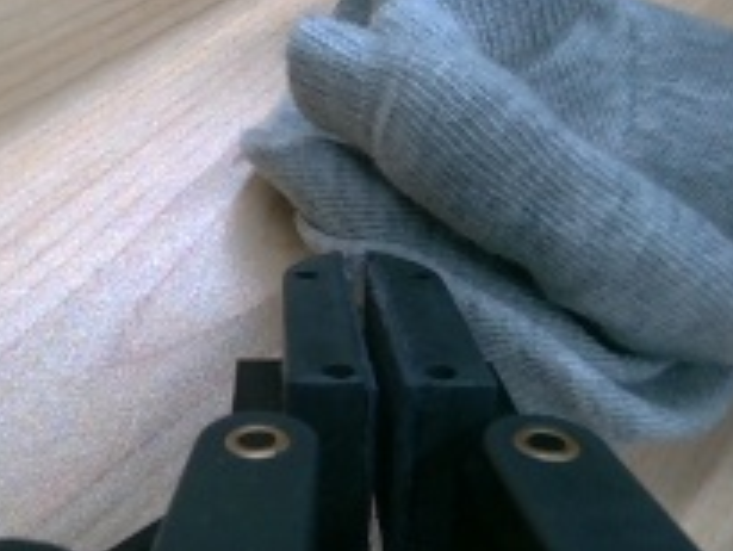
Looking at this photo, is pixel (731, 59) or pixel (505, 94) farther from where the picture was taken? Pixel (731, 59), by depth.
Tell me how far into the scene pixel (445, 227) sits, measured from the camera. No need to be exact. It's roughly 10 cm from the lens.
Please report the distance between the lens and pixel (552, 234). No need to be exact. The depth is 9 cm.
Tell me how far into the scene pixel (8, 134) sits, measured from the camera. No need to be exact. I'd estimate 12 cm.
How far does the camera sit from pixel (134, 330)? No need to be exact. About 11 cm.
i need the depth for pixel (212, 159)
No need to be exact. Maybe 13 cm.
